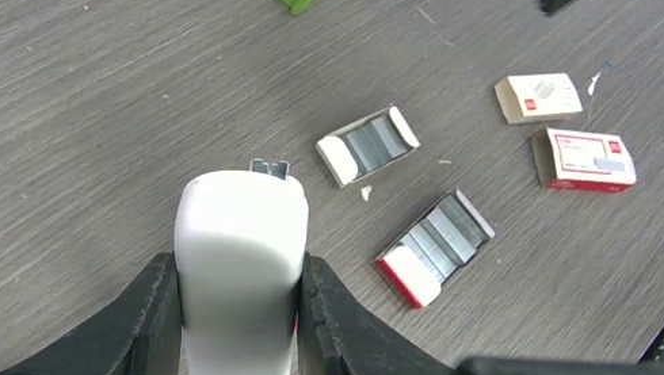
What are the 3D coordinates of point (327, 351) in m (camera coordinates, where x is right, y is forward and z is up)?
(-0.001, 0.092, -0.026)

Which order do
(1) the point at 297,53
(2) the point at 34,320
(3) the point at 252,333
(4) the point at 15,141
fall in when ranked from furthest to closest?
(1) the point at 297,53
(4) the point at 15,141
(2) the point at 34,320
(3) the point at 252,333

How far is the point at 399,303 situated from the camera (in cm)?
34.1

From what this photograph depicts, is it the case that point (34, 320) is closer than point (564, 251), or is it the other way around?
point (34, 320)

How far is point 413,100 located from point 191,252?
0.985 feet

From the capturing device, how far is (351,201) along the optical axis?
352 millimetres

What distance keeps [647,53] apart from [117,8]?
430 millimetres

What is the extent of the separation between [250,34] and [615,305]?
0.970 feet

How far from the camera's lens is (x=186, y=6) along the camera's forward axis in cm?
35.1

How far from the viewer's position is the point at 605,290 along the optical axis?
0.412m

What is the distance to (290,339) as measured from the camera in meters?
0.141

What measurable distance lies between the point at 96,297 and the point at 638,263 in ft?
1.186

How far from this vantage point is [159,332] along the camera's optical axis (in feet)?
0.341

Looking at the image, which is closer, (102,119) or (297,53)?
(102,119)

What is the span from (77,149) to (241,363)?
0.637ft

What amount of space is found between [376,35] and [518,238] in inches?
6.42

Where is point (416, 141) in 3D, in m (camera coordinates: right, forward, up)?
(0.050, 0.368, 0.028)

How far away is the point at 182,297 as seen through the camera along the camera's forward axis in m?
0.130

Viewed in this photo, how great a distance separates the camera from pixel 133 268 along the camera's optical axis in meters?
0.283

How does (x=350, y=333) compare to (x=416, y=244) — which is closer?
(x=350, y=333)

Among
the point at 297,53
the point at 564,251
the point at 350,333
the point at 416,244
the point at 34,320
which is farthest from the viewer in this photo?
the point at 564,251

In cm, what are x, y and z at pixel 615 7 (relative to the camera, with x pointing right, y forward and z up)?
(23.5, 53.4, 15.1)

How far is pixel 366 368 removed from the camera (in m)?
0.078
